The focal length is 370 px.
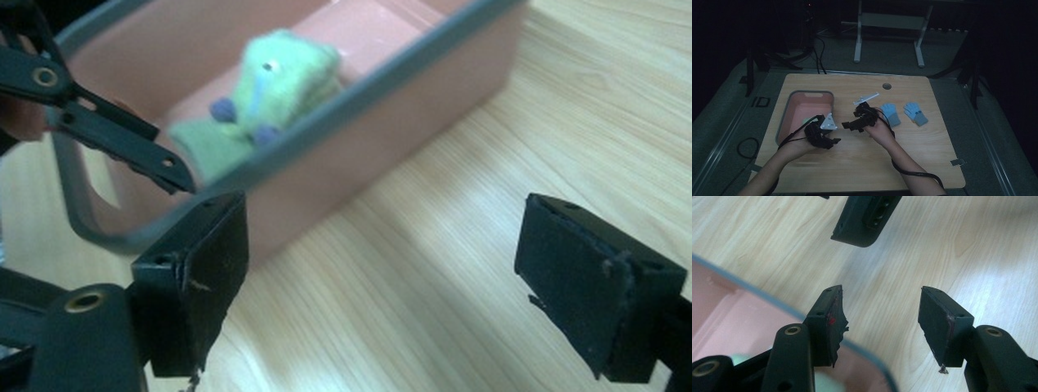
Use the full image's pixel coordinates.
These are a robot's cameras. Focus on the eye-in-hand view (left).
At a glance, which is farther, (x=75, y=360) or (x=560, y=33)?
(x=560, y=33)

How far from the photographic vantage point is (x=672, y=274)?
0.198 ft

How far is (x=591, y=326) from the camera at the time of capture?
0.071 metres

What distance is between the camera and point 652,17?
24.3 cm

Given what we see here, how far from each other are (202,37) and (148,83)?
0.187ft

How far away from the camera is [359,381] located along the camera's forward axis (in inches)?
7.26

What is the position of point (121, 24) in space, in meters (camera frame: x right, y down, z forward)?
(-0.158, -0.120, 0.258)

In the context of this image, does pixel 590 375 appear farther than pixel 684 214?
No

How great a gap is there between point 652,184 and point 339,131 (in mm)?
169

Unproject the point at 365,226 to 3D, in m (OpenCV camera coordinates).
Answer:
(0.012, 0.018, 0.223)

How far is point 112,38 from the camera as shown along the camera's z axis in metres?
0.260

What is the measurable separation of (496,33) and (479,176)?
78 mm

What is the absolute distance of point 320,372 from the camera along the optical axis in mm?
191

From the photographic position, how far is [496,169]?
0.720ft

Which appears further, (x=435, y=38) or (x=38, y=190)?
(x=38, y=190)

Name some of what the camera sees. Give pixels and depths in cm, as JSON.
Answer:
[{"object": "green knitted glove", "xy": [260, 89], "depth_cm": 21.7}]

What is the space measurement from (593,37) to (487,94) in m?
0.085

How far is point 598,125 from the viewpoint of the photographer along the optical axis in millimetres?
216
